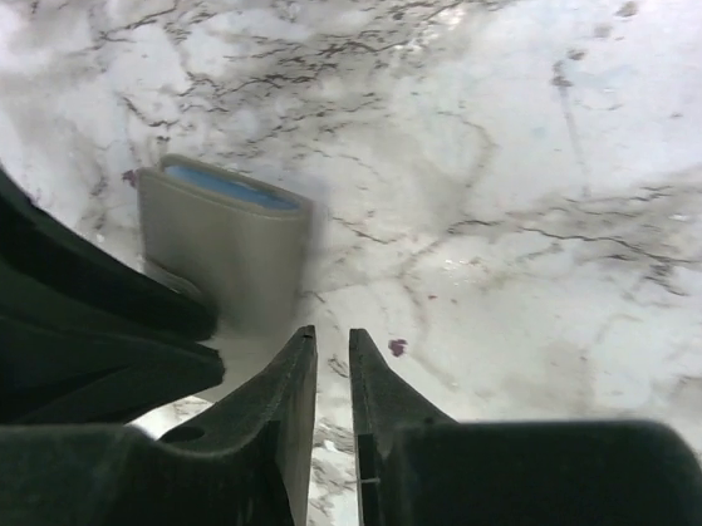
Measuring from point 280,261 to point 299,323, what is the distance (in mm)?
43

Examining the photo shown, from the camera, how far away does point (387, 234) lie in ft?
0.650

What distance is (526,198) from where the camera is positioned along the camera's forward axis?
17.2 centimetres

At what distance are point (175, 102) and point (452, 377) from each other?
16.9 centimetres

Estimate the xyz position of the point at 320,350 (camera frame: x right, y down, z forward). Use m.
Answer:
(-0.014, 0.042, 0.233)

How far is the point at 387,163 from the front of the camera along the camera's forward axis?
188 millimetres

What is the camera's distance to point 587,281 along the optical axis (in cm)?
17.4

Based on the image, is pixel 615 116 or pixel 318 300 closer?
pixel 615 116

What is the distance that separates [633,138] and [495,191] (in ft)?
0.148

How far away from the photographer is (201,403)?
285mm

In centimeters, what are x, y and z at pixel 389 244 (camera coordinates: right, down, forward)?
(1.6, -0.8, 19.9)

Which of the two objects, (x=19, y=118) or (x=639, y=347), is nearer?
(x=639, y=347)

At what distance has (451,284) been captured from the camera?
0.195 meters

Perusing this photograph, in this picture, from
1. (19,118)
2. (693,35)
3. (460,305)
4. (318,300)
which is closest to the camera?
(693,35)

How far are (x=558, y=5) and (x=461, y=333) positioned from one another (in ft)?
0.393

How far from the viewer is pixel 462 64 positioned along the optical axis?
0.542ft

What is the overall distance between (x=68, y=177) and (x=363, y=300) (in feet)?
0.564

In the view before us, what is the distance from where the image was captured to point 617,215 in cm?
16.3

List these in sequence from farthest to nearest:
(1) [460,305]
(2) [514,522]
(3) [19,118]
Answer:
1. (3) [19,118]
2. (1) [460,305]
3. (2) [514,522]

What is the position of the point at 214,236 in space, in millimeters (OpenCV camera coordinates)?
(-54, -10, 196)

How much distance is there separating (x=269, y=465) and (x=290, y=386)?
2.9 centimetres

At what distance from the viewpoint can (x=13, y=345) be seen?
0.467ft

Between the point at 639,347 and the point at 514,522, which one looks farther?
the point at 639,347
